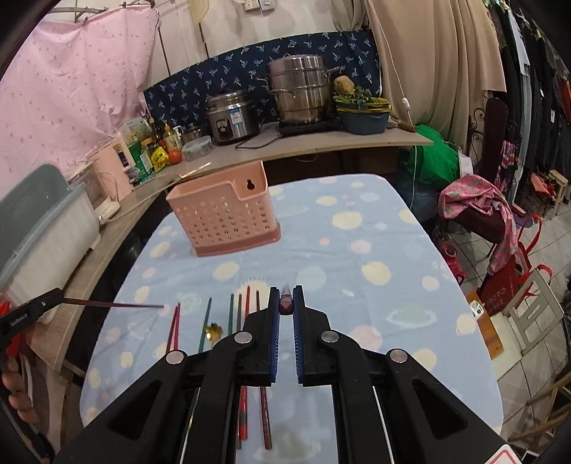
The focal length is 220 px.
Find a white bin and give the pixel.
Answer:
(46, 243)

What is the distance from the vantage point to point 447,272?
28.7cm

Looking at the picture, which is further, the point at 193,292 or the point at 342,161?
the point at 342,161

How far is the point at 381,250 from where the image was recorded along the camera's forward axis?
0.35 meters

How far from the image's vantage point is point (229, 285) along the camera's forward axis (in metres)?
0.37

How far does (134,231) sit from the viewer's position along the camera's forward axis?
685mm

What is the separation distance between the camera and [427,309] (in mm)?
253

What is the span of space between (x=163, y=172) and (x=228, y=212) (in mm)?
774

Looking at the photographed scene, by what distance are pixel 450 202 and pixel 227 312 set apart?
1013 mm

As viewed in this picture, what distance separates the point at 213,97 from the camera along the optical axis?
0.87 meters

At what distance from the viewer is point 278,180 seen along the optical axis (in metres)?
0.91

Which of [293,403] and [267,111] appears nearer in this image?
[293,403]

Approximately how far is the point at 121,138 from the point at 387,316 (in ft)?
3.30

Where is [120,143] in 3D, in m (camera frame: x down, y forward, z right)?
(-0.382, 0.631, -0.660)

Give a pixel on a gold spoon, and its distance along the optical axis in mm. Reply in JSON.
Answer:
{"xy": [213, 330], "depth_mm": 293}

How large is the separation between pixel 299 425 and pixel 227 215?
1.124 ft

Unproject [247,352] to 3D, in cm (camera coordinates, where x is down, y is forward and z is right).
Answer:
(3.8, 6.7, -1.4)

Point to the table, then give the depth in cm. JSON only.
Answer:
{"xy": [357, 221], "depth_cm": 42.6}

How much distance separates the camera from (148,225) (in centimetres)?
75.1

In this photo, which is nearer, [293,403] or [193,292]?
[293,403]
